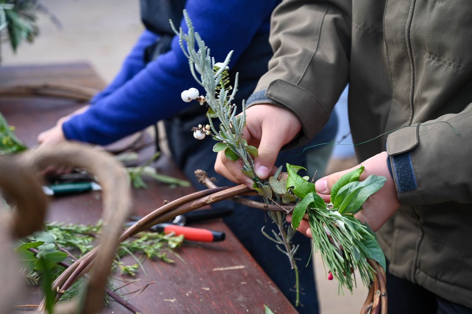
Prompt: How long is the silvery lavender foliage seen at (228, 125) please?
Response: 43.6 centimetres

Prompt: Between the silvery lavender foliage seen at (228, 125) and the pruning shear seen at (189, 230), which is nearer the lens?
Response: the silvery lavender foliage

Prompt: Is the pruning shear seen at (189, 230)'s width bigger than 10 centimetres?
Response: nope

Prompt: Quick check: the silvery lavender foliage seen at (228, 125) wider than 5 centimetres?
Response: yep

